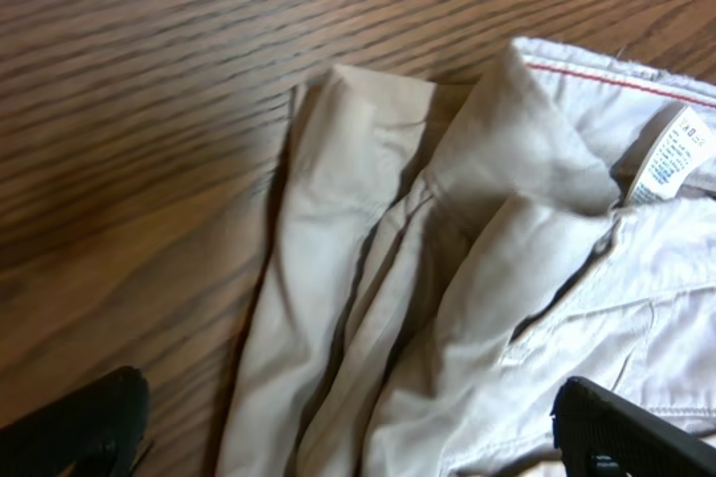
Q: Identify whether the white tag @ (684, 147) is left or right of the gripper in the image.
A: Right
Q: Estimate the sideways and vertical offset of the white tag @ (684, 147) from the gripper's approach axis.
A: Right by 13.7 cm / up by 2.9 cm
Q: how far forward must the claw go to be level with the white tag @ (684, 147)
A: 10.5 cm
